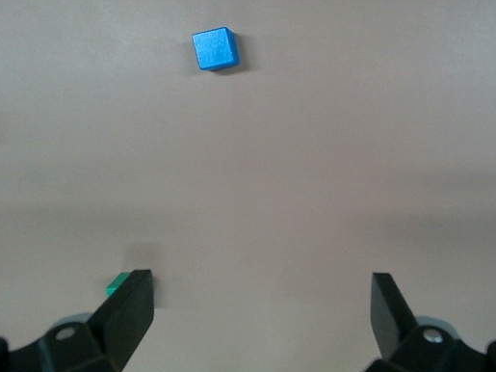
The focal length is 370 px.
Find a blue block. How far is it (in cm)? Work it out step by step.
Location: (216, 43)
Endpoints: (211, 30), (221, 69)
Apparent size = sqrt((221 - 211)^2 + (69 - 30)^2) = 40 px
Physical size ≈ 5.3 cm
Distance from the camera = focal length * physical size / apparent size = 370 * 5.3 / 40 = 49.0 cm
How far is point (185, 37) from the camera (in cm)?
55.1
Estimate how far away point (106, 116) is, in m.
0.575
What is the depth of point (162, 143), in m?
0.578
